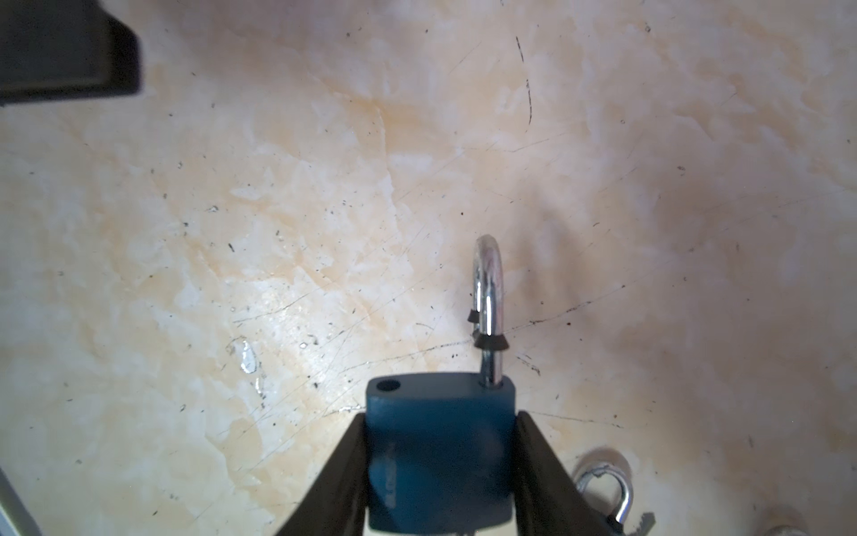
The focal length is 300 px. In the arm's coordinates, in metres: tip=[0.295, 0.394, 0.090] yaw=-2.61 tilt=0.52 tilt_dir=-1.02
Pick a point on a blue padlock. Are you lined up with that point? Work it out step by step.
Blue padlock: at (438, 417)
Spot straight below the gripper: (430, 433)
Error right in the picture ≈ 0.002 m
Error up in the picture ≈ 0.009 m
Picture right, in the arm's axes = (cos(yaw), sin(yaw)) = (cos(-2.61), sin(-2.61)) = (-0.862, -0.507)
Picture up, in the arm's axes = (-sin(yaw), cos(yaw)) = (0.507, -0.862)
Move = error right × picture right + error up × picture up = 0.002 × (-0.862, -0.507) + 0.009 × (0.507, -0.862) = (0.003, -0.009) m
New position = tip + move = (0.295, 0.394) + (0.003, -0.009) = (0.298, 0.385) m
Distance to move = √(0.003² + (-0.009)²) = 0.009 m
Lined up (within 0.02 m)? 0.009 < 0.02, so yes
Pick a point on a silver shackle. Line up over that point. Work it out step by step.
Silver shackle: at (486, 315)
Spot straight below the gripper: (430, 433)
Error right in the picture ≈ 0.016 m
Error up in the picture ≈ 0.036 m
Picture right, in the arm's axes = (cos(yaw), sin(yaw)) = (cos(-2.61), sin(-2.61)) = (-0.862, -0.507)
Picture up, in the arm's axes = (-sin(yaw), cos(yaw)) = (0.507, -0.862)
Move = error right × picture right + error up × picture up = 0.016 × (-0.862, -0.507) + 0.036 × (0.507, -0.862) = (0.004, -0.039) m
New position = tip + move = (0.295, 0.394) + (0.004, -0.039) = (0.299, 0.355) m
Distance to move = √(0.004² + (-0.039)²) = 0.039 m
Lined up before the move (within 0.02 m)? 0.039 ≥ 0.02, so no
